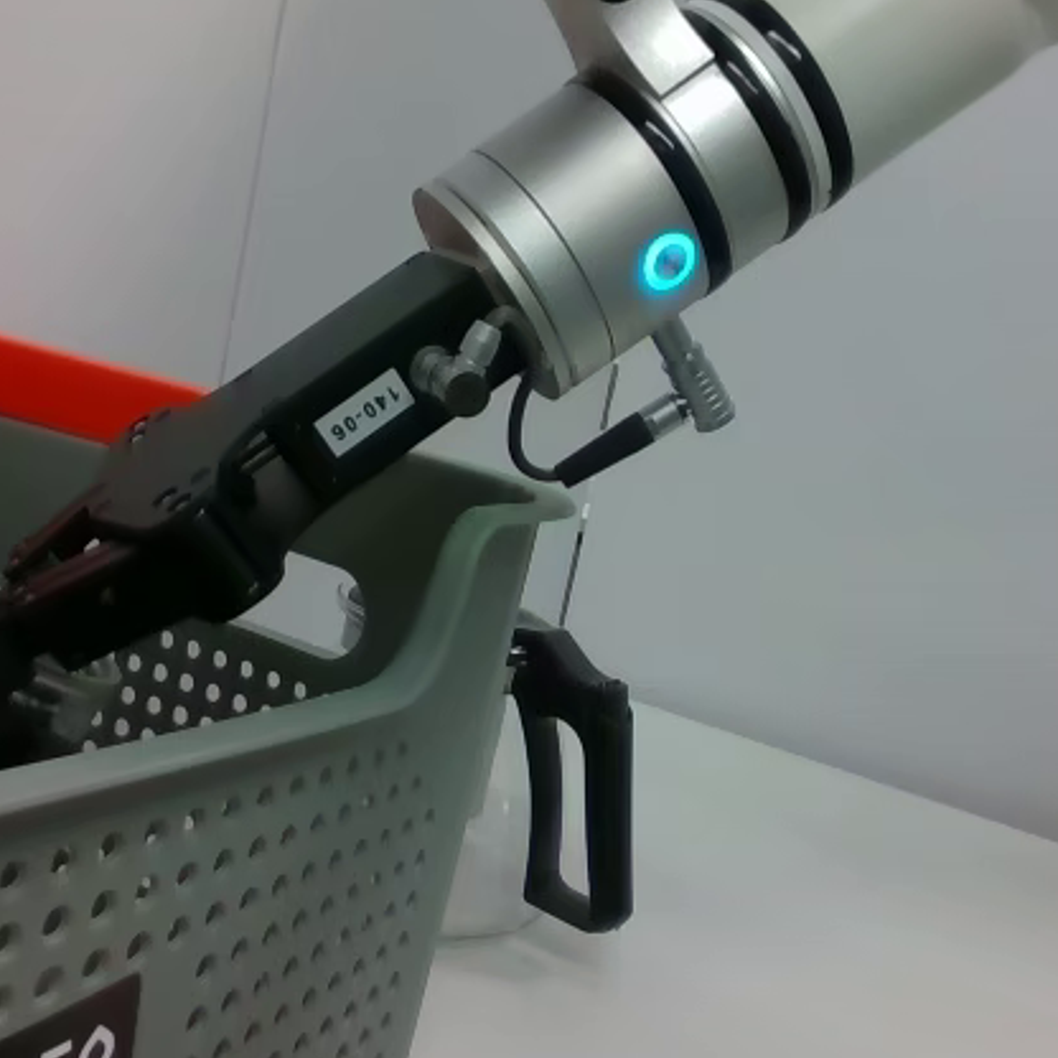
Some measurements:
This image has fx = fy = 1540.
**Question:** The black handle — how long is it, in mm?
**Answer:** 104

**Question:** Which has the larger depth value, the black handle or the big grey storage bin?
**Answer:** black handle

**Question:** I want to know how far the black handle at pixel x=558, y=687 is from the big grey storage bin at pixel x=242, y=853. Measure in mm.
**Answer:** 277

